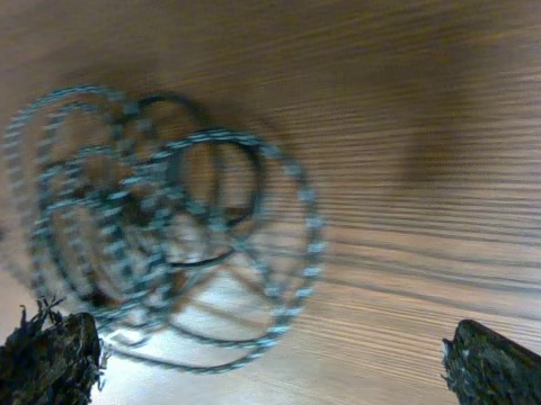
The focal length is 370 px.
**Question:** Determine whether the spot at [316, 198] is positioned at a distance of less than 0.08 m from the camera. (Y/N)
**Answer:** N

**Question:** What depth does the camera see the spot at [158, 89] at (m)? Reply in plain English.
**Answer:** About 0.183 m from the camera.

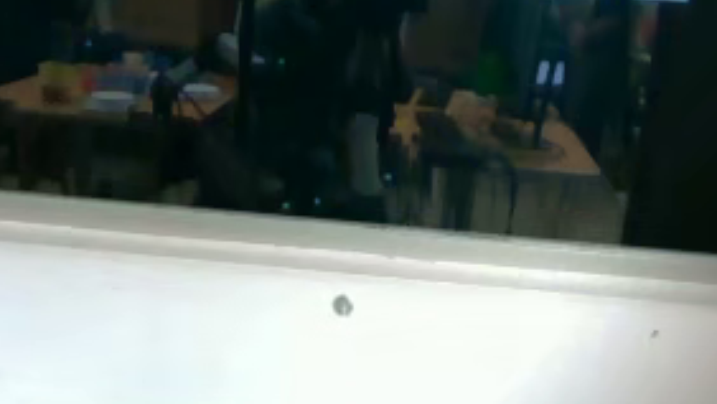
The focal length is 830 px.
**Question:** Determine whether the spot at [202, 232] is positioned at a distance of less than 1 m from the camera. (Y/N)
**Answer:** Y

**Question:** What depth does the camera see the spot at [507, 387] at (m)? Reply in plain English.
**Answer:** About 0.755 m from the camera.

